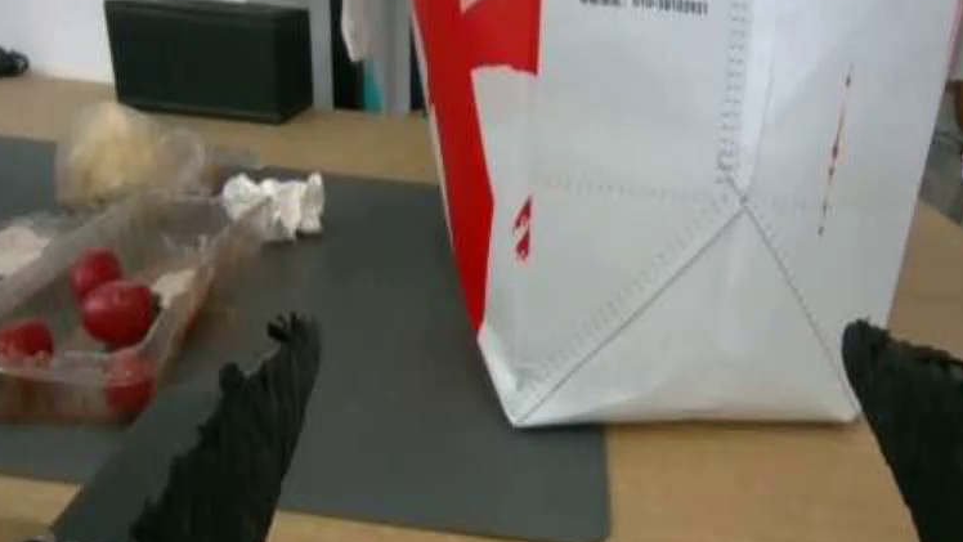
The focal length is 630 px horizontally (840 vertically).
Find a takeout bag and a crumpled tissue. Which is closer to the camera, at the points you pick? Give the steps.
Takeout bag: pixel (684, 133), depth ≈ 28.3 cm
Crumpled tissue: pixel (276, 202), depth ≈ 45.9 cm
Compare the depths: 28.3 < 45.9
Closer: takeout bag
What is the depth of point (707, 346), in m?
0.315
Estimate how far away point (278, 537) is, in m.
0.255
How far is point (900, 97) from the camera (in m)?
0.294
